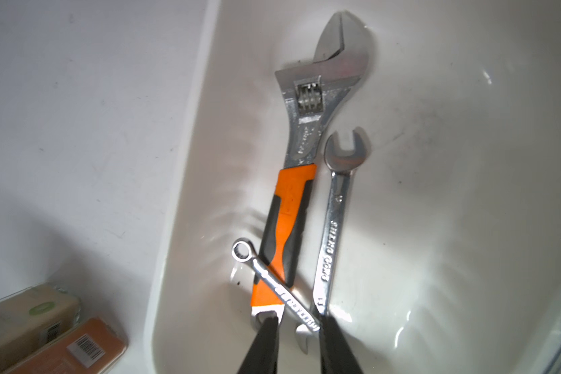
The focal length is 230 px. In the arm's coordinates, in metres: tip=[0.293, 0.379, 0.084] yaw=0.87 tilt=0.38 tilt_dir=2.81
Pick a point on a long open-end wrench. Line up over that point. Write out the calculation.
Long open-end wrench: at (336, 209)
Spot straight below the gripper: (310, 266)
Error right in the picture ≈ 0.017 m
Error up in the picture ≈ 0.039 m
Picture right, in the arm's axes = (cos(yaw), sin(yaw)) = (cos(0.87), sin(0.87)) = (0.645, 0.764)
Picture up, in the arm's axes = (-sin(yaw), cos(yaw)) = (-0.764, 0.645)
Move = error right × picture right + error up × picture up = 0.017 × (0.645, 0.764) + 0.039 × (-0.764, 0.645) = (-0.019, 0.038) m
New position = tip + move = (0.293, 0.379) + (-0.019, 0.038) = (0.274, 0.417) m
Length of the move = √((-0.019)² + 0.038²) = 0.042 m
Lined up before moving (within 0.02 m)? 0.042 ≥ 0.02, so no
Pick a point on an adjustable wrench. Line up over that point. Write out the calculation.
Adjustable wrench: at (293, 209)
Spot straight below the gripper: (310, 266)
Error right in the picture ≈ -0.010 m
Error up in the picture ≈ 0.040 m
Picture right, in the arm's axes = (cos(yaw), sin(yaw)) = (cos(0.87), sin(0.87)) = (0.645, 0.764)
Picture up, in the arm's axes = (-sin(yaw), cos(yaw)) = (-0.764, 0.645)
Move = error right × picture right + error up × picture up = -0.010 × (0.645, 0.764) + 0.040 × (-0.764, 0.645) = (-0.037, 0.018) m
New position = tip + move = (0.293, 0.379) + (-0.037, 0.018) = (0.256, 0.397) m
Length of the move = √((-0.037)² + 0.018²) = 0.041 m
Lined up before moving (within 0.02 m)? 0.041 ≥ 0.02, so no
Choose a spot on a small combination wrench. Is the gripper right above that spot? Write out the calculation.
Small combination wrench: at (273, 281)
Spot straight below the gripper: (310, 266)
Error right in the picture ≈ -0.022 m
Error up in the picture ≈ -0.006 m
Picture right, in the arm's axes = (cos(yaw), sin(yaw)) = (cos(0.87), sin(0.87)) = (0.645, 0.764)
Picture up, in the arm's axes = (-sin(yaw), cos(yaw)) = (-0.764, 0.645)
Move = error right × picture right + error up × picture up = -0.022 × (0.645, 0.764) + (-0.006) × (-0.764, 0.645) = (-0.010, -0.021) m
New position = tip + move = (0.293, 0.379) + (-0.010, -0.021) = (0.283, 0.358) m
Length of the move = √((-0.010)² + (-0.021)²) = 0.023 m
Lined up (within 0.02 m)? 0.023 ≥ 0.02, so no
